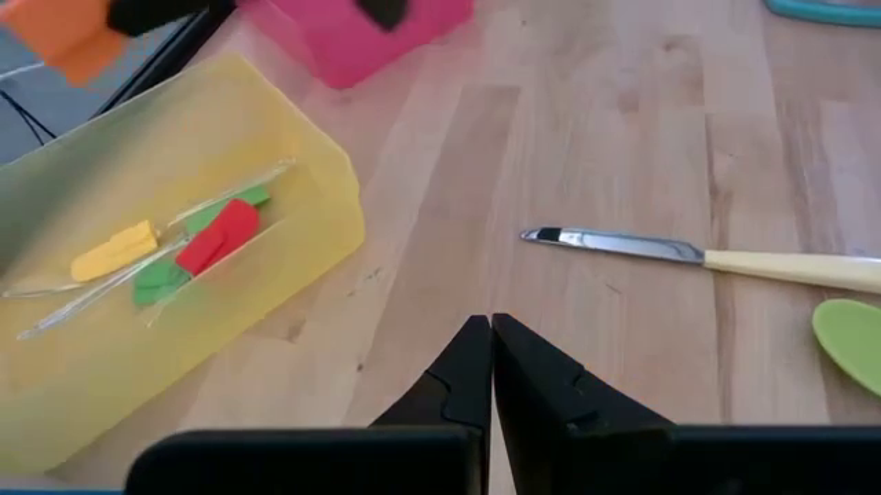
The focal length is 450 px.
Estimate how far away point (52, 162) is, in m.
0.312
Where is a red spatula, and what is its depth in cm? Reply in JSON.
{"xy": [222, 235], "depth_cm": 30.1}
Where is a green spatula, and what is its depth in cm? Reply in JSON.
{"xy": [163, 281], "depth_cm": 29.6}
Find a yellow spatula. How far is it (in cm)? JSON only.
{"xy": [116, 249], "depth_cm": 31.9}
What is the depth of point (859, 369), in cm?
21.1
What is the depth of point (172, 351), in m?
0.250
